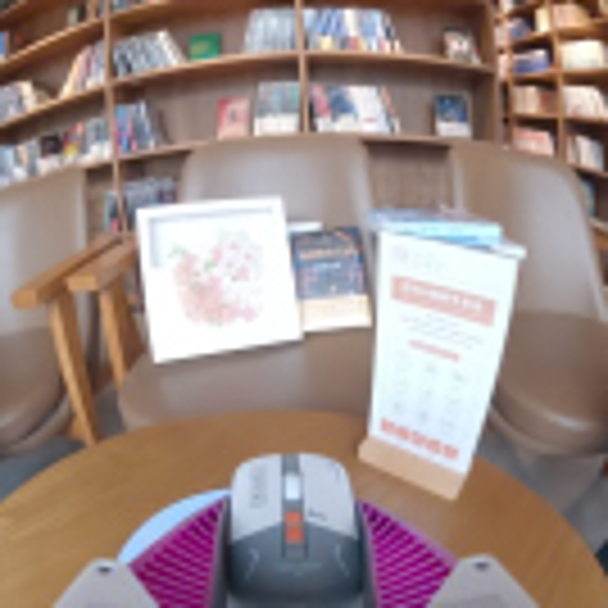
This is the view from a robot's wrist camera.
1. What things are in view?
Mouse, table, chairs, framed picture, sign card, books, bookshelves
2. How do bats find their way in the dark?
Many bats use echolocation, listening for the echoes of their own calls.
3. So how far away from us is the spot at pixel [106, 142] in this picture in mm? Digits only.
1623
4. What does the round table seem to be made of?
It seems to be made of wood.
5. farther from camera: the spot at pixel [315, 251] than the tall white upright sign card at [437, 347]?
yes
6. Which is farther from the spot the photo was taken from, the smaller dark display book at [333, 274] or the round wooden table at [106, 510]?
smaller dark display book
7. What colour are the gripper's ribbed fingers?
The ribbed fingers are bright magenta.
